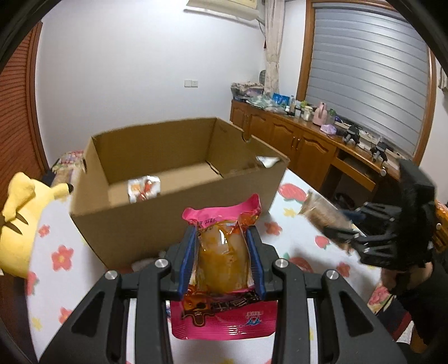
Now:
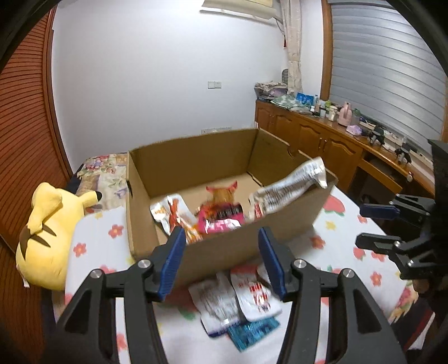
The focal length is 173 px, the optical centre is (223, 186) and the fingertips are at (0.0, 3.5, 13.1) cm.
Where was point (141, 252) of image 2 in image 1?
[80, 213]
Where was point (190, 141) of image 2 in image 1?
[149, 128]
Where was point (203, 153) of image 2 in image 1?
[161, 140]
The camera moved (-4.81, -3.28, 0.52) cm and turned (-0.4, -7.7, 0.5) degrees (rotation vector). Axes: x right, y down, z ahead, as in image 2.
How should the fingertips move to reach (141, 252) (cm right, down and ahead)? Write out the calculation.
Match in image 1: (80, 213)
Lens distortion: large, but it has little effect on this depth
Without the rotation = (80, 213) rotated by (0.4, 7.7, -0.5) degrees = (116, 210)
Parallax in y = 210 - 252 = -42 px
Pixels from centre = 210 - 186 = 24 px
Depth = (focal length * move down - pixels from centre * move ahead) / parallax = (173 * (-3.28) - 24 * 0.52) / (-42) = (-567.44 - 12.48) / (-42) = -579.92 / (-42) = 13.8 cm
Right of the camera ~ -7.5 cm
Down from the camera ~ 6.2 cm
From the fingertips = (right, down, depth) - fingertips = (-7.5, 6.2, 13.8) - (0.0, 3.5, 13.1) = (-7.5, 2.7, 0.7) cm
Between the fingers? no
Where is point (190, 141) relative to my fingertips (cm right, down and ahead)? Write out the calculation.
Match in image 1: (149, 128)
Lens distortion: too large to triangulate
Estimated depth ~ 34.4 cm
Right of the camera ~ -6.7 cm
Down from the camera ~ -9.2 cm
From the fingertips = (right, down, depth) - fingertips = (-6.7, -9.2, 34.4) - (0.0, 3.5, 13.1) = (-6.7, -12.7, 21.3) cm
Between the fingers? no
